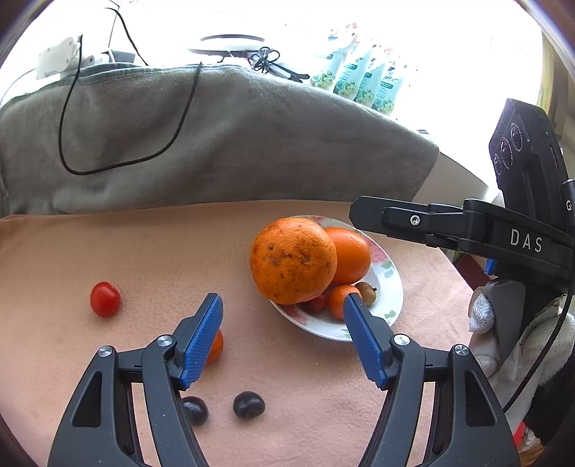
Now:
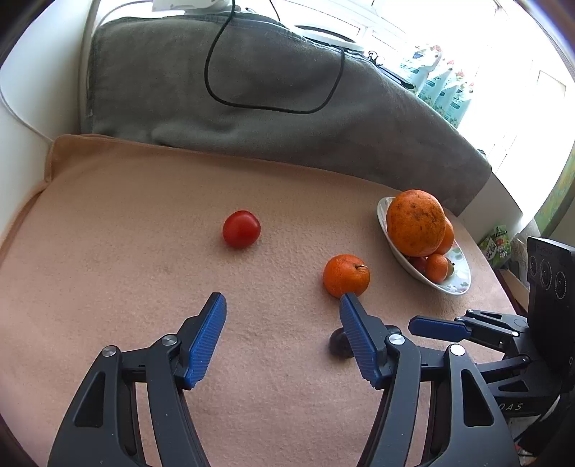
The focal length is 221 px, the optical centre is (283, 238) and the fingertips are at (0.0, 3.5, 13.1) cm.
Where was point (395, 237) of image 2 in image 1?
[258, 286]
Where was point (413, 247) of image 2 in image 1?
[280, 298]
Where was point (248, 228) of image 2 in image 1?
[105, 299]
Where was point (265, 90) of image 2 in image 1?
[122, 140]
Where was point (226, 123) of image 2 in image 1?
[99, 183]
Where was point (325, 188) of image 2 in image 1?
[208, 224]
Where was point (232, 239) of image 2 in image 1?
[97, 310]
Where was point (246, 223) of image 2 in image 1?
[104, 295]
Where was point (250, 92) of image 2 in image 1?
[107, 148]
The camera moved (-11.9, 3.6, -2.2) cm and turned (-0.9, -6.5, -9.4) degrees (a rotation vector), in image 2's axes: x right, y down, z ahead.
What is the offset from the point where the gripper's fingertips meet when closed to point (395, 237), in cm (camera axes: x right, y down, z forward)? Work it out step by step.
In image 1: (258, 286)
Lens distortion: too large to triangulate
Estimated depth: about 20.3 cm
Right of the camera: about 11.3 cm
Down from the camera: about -0.2 cm
From the fingertips = (right, down, depth) - fingertips = (11.3, -0.2, 20.3) - (0.0, 3.5, 13.1) = (11.3, -3.7, 7.2) cm
Would the fingertips close on that exact spot? no
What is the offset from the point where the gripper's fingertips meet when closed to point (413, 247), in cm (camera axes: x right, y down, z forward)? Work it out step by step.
In image 1: (280, 298)
Lens distortion: too large to triangulate
Estimated depth: about 19.2 cm
Right of the camera: about 12.8 cm
Down from the camera: about 0.9 cm
From the fingertips = (right, down, depth) - fingertips = (12.8, 0.9, 19.2) - (0.0, 3.5, 13.1) = (12.8, -2.6, 6.1) cm
Would the fingertips close on that exact spot? no
